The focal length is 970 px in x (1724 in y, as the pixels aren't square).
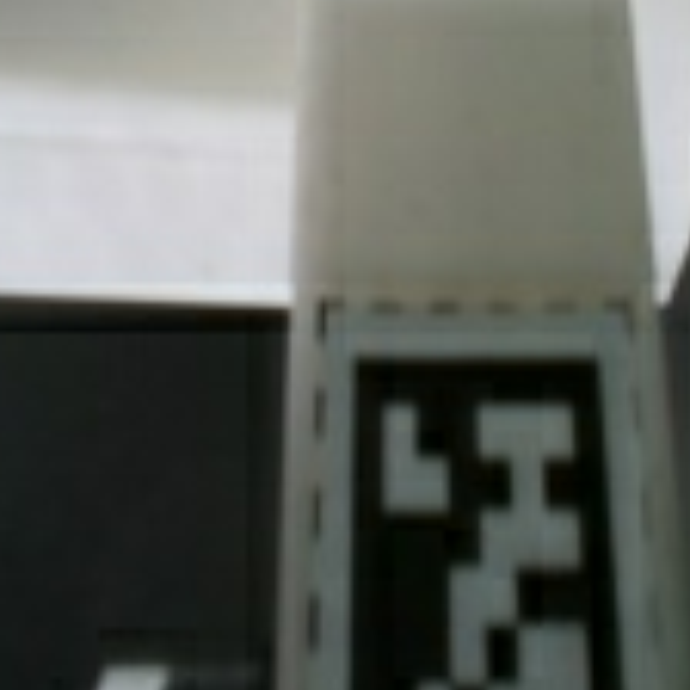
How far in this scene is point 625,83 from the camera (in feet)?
0.262

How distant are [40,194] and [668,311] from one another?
5.17 inches

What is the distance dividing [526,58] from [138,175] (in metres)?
0.078

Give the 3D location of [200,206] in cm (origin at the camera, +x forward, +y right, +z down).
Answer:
(14.6, -2.2, -1.2)

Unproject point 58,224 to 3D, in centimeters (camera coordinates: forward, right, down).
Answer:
(14.8, -4.3, -1.0)

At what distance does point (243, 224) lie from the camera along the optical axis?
0.485ft

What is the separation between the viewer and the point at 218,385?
217mm

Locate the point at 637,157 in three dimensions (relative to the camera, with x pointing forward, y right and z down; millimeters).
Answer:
(78, 24, -9)

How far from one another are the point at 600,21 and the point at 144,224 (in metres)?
0.085

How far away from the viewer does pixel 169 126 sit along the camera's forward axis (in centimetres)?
13.9

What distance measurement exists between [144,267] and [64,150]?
17 millimetres

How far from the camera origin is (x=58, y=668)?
0.276 m

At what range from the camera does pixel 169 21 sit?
0.139 metres

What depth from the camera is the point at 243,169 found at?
0.143 metres

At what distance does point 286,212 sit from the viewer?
0.480 ft

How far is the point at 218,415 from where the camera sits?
0.223m
